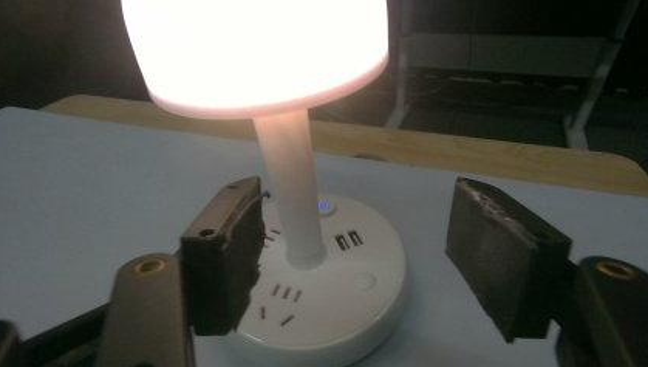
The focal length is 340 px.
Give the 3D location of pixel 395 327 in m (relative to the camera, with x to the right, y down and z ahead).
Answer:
(0.041, 0.083, 0.193)

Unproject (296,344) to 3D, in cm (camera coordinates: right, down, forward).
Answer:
(-1.3, 7.7, 15.9)

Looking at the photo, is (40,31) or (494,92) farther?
(494,92)

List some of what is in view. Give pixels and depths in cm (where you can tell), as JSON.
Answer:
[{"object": "shade", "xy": [254, 45], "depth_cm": 9.3}, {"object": "blue light", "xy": [325, 206]}]

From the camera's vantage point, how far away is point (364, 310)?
0.556 ft

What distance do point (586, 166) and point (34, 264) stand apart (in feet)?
1.61

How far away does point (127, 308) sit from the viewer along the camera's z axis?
5.6 centimetres

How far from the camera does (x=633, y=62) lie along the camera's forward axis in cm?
166.7

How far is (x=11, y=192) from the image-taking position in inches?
12.78

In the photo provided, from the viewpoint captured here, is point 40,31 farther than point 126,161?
Yes

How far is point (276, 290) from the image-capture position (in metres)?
0.18

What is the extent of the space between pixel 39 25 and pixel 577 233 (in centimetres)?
93.8

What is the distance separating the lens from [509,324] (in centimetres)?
7.3

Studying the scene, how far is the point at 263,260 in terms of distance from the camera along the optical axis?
0.20 m

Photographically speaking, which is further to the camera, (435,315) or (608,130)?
(608,130)

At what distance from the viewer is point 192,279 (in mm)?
72

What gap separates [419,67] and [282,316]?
1.77 m

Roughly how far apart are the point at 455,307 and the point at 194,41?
19.5cm
